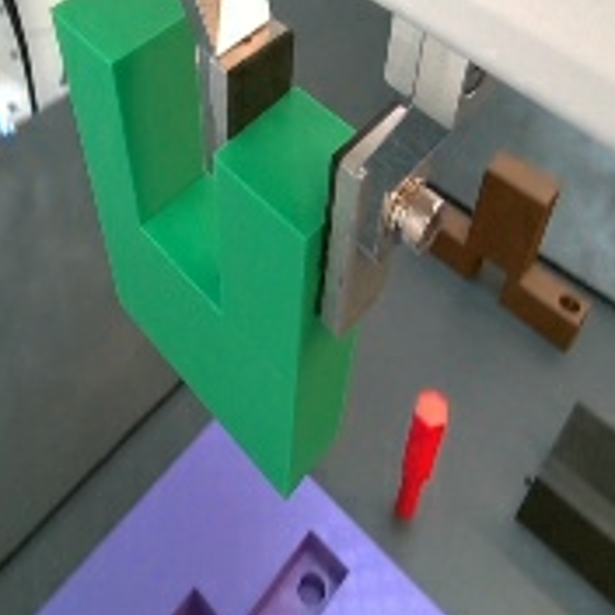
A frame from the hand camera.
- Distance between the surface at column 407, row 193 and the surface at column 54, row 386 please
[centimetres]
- It comes to 38.0 cm.
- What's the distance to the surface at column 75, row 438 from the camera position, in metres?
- Estimated at 0.426 m.
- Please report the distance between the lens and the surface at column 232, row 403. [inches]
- About 7.6 in.
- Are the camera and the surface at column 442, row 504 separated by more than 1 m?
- nope
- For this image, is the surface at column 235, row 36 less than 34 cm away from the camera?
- yep
